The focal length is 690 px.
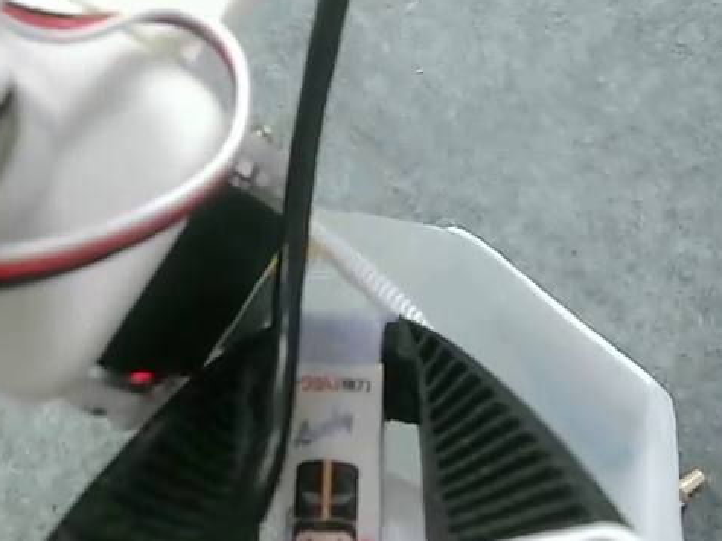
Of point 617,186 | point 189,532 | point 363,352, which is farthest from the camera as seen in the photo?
point 617,186

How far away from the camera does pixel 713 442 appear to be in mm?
278

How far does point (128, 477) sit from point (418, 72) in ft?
0.972

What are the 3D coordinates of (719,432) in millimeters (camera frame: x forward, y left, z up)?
(279, -146, -66)

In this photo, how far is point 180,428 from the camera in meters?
0.102

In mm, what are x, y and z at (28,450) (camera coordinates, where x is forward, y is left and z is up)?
(299, 139, -75)

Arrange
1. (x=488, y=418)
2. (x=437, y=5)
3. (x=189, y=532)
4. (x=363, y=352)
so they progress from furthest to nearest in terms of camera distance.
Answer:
(x=437, y=5)
(x=363, y=352)
(x=488, y=418)
(x=189, y=532)

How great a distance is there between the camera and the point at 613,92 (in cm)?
33.9

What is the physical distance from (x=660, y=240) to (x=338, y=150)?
157 millimetres

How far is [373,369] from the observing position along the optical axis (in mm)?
127

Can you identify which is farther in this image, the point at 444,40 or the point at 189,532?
the point at 444,40

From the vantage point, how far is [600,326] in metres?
0.298

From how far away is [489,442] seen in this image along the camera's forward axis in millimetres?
100

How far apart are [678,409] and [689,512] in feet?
0.132

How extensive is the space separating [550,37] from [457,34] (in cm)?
4.8

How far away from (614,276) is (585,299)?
18mm

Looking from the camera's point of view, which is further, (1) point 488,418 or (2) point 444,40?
(2) point 444,40

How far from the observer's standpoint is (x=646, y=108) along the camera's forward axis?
335 millimetres

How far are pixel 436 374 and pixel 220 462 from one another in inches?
1.56

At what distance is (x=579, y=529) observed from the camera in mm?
83

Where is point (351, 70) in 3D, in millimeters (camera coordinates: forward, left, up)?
(356, 5, 104)

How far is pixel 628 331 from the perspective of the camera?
296 mm

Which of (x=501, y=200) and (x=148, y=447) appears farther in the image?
(x=501, y=200)
